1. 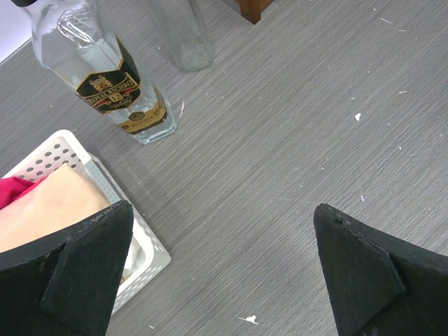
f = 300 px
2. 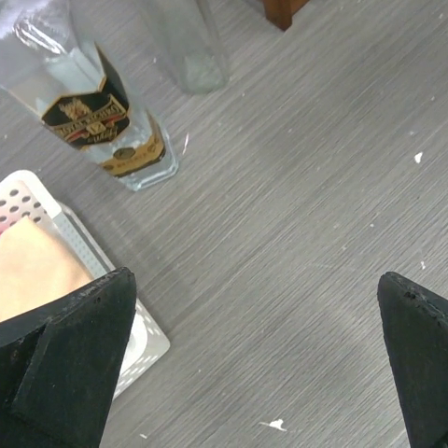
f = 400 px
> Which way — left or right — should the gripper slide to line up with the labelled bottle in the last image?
left
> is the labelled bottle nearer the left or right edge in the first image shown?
left
